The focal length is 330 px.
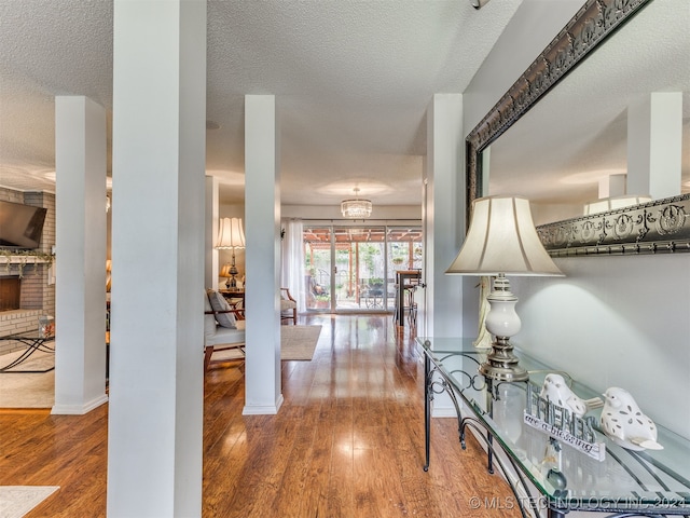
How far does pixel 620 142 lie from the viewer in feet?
3.38

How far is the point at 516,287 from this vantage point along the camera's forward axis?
178 cm

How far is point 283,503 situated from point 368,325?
4636 millimetres

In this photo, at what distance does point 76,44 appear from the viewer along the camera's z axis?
1979 millimetres

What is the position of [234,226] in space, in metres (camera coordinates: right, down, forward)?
(-1.51, -0.45, 4.54)

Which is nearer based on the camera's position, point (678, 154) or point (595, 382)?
point (678, 154)

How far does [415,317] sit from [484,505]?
4296 millimetres

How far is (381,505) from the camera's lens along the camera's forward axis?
157 centimetres

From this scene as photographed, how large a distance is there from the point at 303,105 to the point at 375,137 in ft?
3.18

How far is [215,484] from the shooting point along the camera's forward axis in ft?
5.64

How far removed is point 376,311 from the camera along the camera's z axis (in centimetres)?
765

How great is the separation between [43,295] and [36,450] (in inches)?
207

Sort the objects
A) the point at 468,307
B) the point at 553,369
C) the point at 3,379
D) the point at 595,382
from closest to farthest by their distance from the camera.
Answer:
the point at 595,382 < the point at 553,369 < the point at 468,307 < the point at 3,379

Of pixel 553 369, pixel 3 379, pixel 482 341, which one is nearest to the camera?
pixel 553 369

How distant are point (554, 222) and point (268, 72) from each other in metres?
1.98

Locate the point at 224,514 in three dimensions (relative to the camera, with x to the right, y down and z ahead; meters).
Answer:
(-0.55, 1.17, 1.52)

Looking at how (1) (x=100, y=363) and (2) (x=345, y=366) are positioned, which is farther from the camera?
(2) (x=345, y=366)

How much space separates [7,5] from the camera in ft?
5.52

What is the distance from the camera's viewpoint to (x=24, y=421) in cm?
244

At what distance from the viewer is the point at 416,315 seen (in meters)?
5.65

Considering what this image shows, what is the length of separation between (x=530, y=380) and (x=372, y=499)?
96 cm

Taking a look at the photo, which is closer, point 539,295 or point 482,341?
point 539,295

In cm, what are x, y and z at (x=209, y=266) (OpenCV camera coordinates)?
(-196, 10, 480)
